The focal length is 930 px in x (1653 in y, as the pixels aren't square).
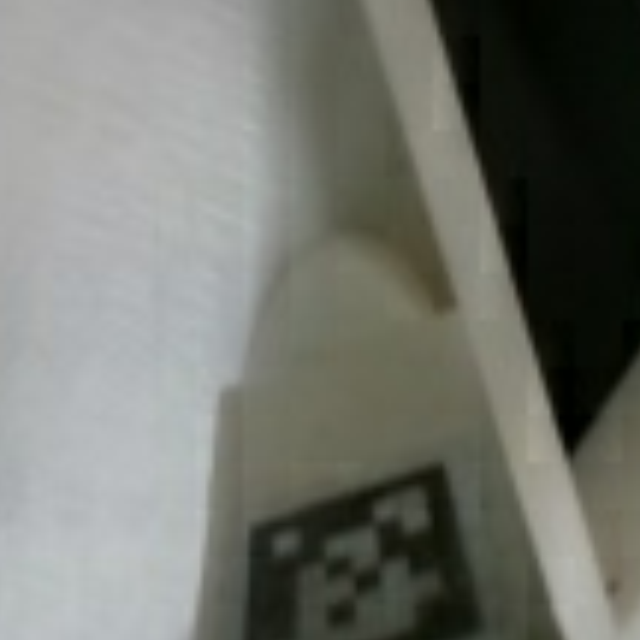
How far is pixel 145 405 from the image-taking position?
14.5 centimetres

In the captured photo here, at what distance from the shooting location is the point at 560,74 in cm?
13.9

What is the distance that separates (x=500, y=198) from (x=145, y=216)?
0.05 m

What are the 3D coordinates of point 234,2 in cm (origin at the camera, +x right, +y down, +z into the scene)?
(-1.2, -2.6, 13.5)

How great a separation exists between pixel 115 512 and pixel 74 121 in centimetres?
3.5

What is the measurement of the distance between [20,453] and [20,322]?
0.01m

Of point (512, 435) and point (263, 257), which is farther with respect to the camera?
point (263, 257)

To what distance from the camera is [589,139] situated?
0.460ft

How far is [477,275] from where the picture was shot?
119 mm

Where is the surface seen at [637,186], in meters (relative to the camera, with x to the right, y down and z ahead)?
(0.048, -0.011, 0.141)

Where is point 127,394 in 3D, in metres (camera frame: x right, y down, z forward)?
(-0.030, 0.006, 0.144)

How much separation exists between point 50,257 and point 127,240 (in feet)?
0.04

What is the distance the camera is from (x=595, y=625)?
12.6 centimetres

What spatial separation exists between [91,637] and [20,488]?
0.02m

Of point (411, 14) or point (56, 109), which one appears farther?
point (56, 109)

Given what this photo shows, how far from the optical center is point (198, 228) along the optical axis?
14.0 cm

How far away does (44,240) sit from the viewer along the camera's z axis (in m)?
0.14

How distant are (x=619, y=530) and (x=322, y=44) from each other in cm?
5.7

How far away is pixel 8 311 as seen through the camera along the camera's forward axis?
0.14m

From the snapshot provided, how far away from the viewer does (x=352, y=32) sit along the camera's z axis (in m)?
0.14

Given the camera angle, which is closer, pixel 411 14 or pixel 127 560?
pixel 411 14
